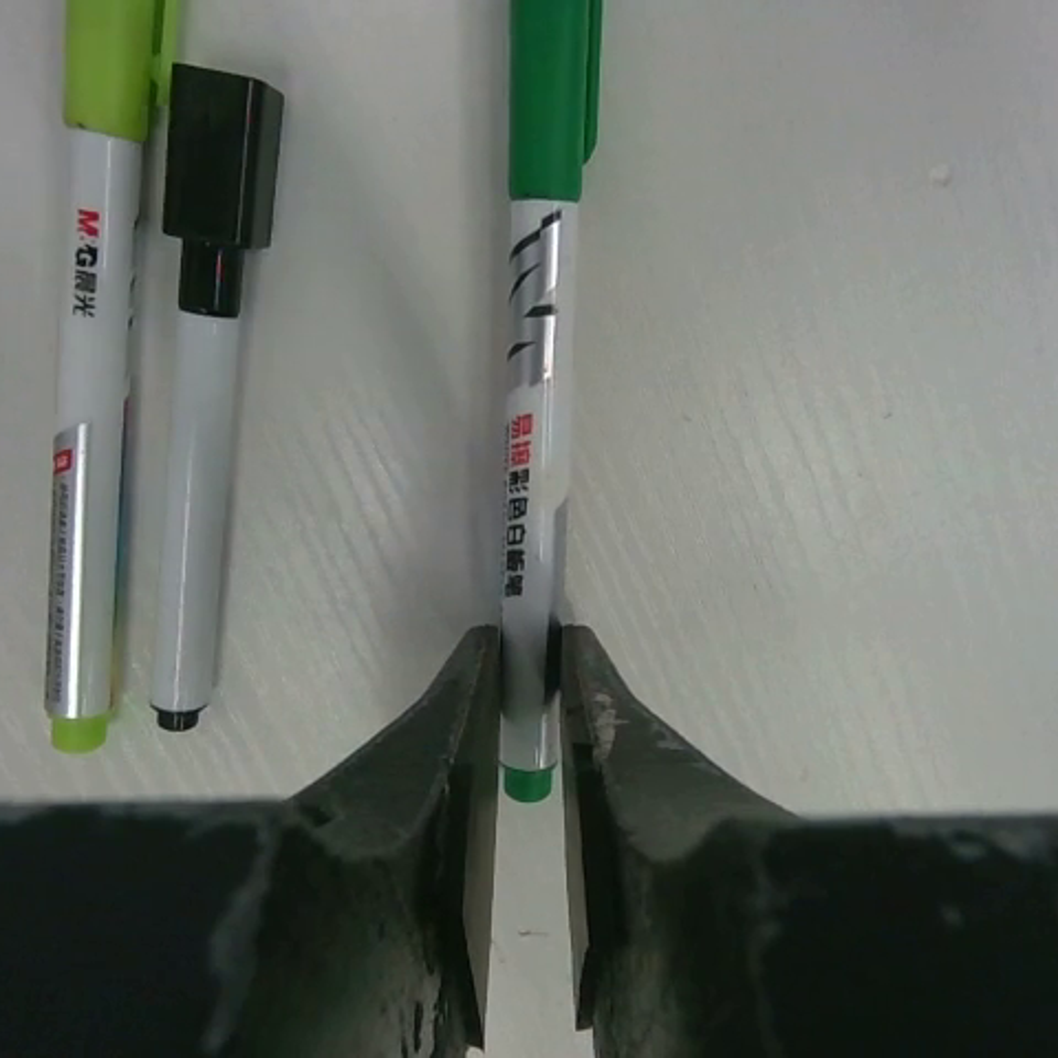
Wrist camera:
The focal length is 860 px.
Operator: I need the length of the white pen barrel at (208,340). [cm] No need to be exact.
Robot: 7 centimeters
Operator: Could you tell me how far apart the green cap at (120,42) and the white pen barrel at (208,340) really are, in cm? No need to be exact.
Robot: 4 centimeters
